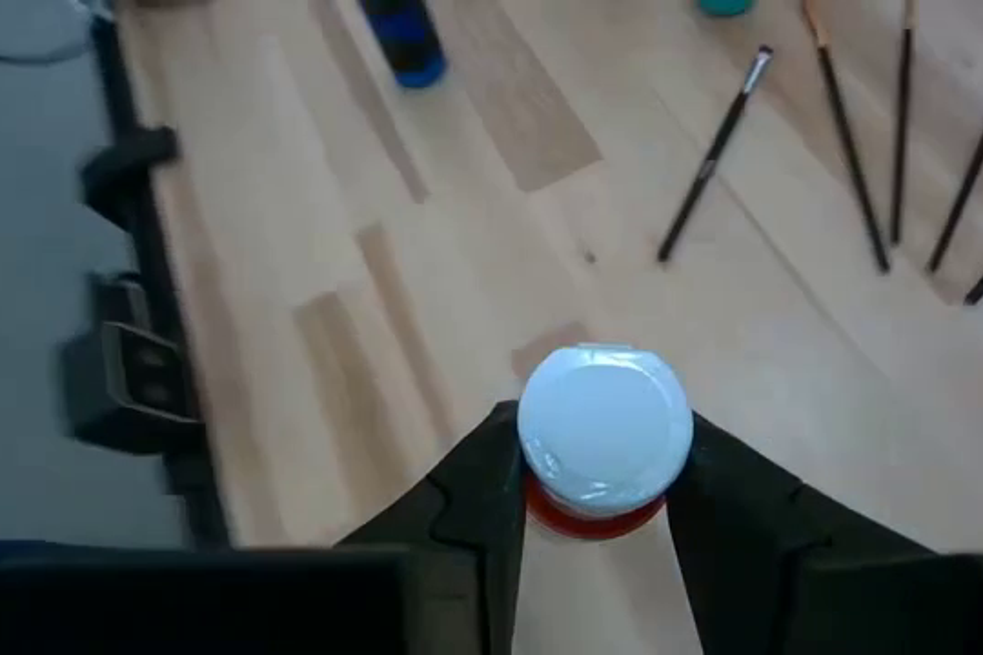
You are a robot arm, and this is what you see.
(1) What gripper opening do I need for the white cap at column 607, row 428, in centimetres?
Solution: Around 2.7 centimeters across.
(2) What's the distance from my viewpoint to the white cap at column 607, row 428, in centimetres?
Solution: About 9.2 centimeters.
